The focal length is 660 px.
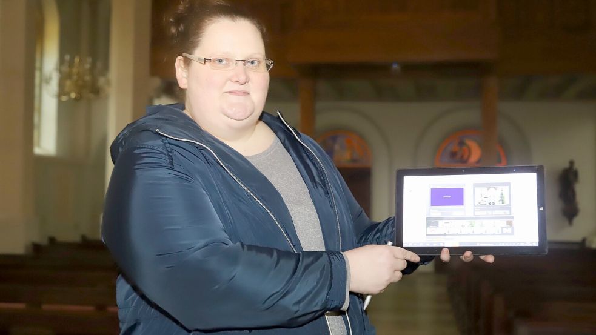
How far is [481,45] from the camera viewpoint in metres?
7.96

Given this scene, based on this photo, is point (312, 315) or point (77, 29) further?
point (77, 29)

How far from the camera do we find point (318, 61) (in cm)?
833

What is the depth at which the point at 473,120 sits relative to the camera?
46.3 feet

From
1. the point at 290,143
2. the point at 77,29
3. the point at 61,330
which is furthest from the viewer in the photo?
the point at 77,29

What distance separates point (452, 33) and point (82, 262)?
507cm

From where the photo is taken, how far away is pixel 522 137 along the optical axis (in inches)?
547

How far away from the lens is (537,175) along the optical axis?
1.78 meters

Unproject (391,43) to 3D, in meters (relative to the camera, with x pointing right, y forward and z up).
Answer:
(1.18, 8.24, 1.55)

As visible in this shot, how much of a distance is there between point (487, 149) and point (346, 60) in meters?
2.18

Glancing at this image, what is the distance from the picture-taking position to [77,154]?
13172 mm

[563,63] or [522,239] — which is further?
[563,63]

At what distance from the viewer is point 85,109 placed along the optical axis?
43.7ft

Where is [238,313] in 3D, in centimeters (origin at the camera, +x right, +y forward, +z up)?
(-12, 129, -29)

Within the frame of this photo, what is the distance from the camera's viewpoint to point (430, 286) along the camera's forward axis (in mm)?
12125

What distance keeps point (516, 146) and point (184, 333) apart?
1341cm

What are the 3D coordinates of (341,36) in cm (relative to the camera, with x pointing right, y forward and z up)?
(55, 834, 167)

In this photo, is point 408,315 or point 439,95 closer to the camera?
point 408,315

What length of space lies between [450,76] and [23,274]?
652 cm

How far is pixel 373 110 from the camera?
14.4m

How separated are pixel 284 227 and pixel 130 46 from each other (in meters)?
7.64

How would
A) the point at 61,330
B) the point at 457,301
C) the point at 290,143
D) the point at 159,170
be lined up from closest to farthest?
the point at 159,170 < the point at 290,143 < the point at 61,330 < the point at 457,301

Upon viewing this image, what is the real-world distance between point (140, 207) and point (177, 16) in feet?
1.69
